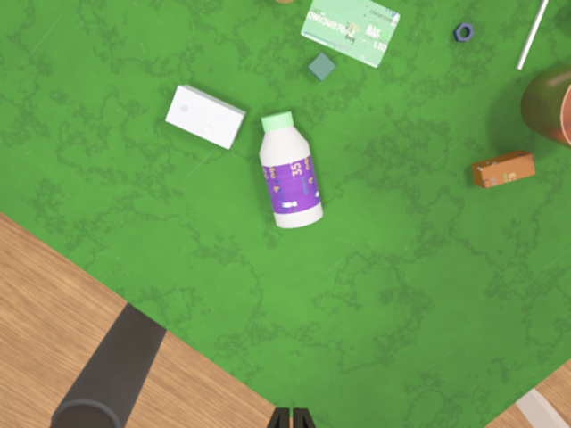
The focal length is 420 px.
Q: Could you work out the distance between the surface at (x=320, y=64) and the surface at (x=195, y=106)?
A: 12.8 cm.
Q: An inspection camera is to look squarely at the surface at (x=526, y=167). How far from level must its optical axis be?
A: 90°.
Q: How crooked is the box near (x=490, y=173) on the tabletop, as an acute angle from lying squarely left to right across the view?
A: 16°.
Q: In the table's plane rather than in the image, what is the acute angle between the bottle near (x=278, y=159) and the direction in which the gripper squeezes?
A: 77°.
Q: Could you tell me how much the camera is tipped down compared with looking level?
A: 72°.
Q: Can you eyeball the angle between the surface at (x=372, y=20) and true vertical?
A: 90°.
